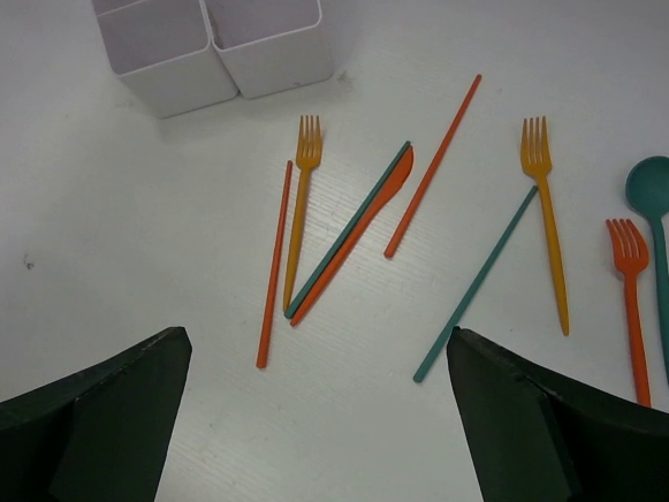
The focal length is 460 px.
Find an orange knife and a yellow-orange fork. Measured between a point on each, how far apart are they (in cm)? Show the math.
Orange knife: pixel (380, 194), depth ~ 39.2 cm
Yellow-orange fork: pixel (299, 219), depth ~ 39.3 cm
Difference across the image ~ 7.3 cm
Depth difference = 39.3 - 39.2 = 0.1 cm
Straight-line distance = sqrt(difference across the image**2 + depth difference**2) = sqrt(7.3**2 + 0.1**2) = 7.3 cm
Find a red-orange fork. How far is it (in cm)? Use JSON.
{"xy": [632, 299], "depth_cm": 33.3}
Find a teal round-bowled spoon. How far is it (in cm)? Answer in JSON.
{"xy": [655, 190], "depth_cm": 34.4}
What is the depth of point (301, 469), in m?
0.351
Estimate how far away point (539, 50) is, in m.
0.398
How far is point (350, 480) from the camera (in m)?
0.343
